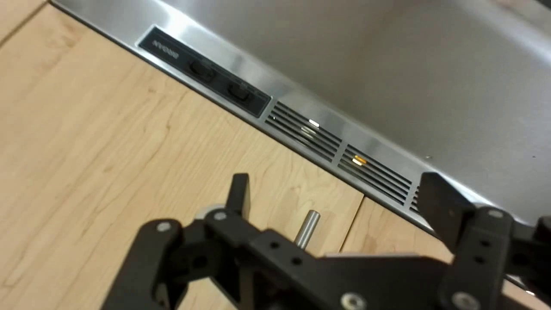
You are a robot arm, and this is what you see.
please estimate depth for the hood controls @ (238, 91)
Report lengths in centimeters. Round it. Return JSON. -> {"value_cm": 33}
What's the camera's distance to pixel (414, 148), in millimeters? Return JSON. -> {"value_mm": 344}
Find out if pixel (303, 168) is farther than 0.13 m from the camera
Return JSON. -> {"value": true}
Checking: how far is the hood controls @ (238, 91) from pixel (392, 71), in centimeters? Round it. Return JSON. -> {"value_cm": 15}
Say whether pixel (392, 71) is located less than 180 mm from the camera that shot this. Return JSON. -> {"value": false}
